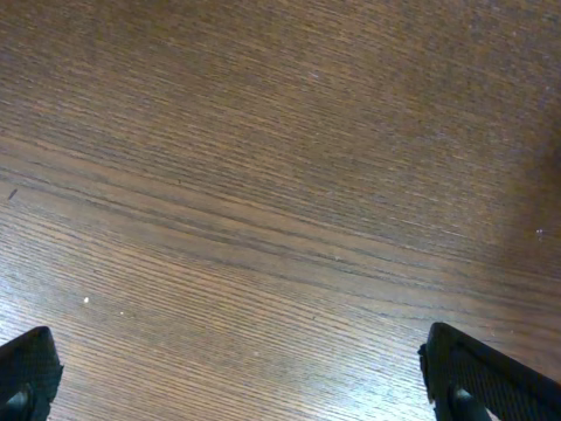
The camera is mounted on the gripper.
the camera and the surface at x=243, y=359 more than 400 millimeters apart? No.
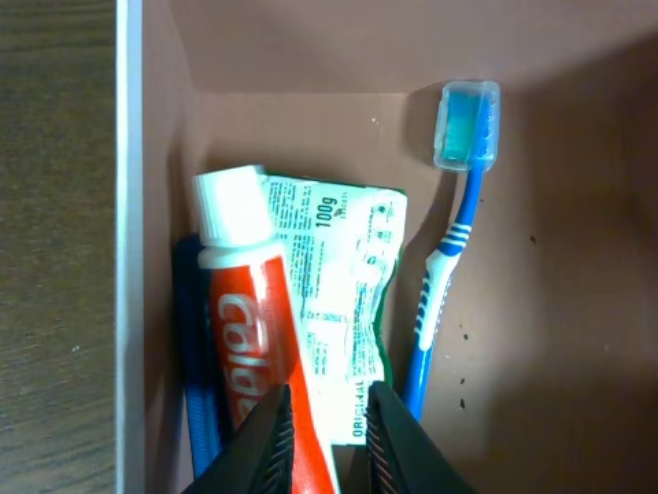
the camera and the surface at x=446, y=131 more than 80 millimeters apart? Yes.
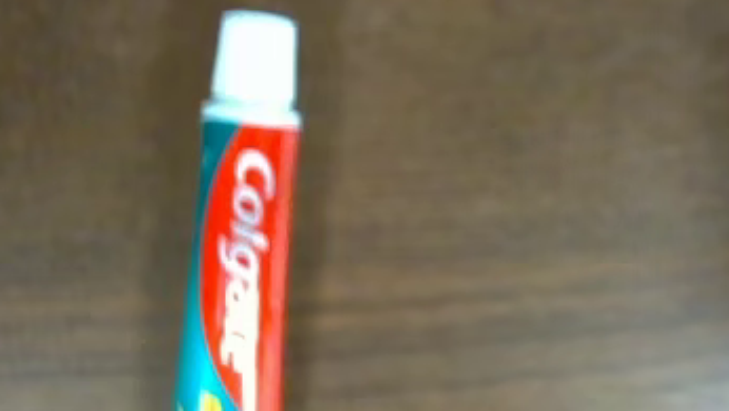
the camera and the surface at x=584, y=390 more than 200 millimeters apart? No.
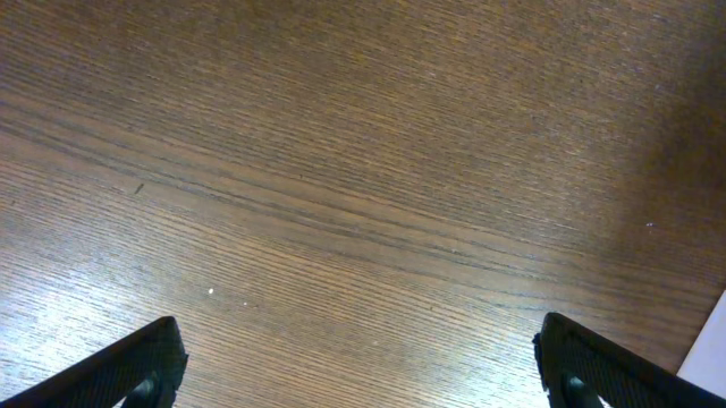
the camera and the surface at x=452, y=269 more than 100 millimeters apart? Yes.
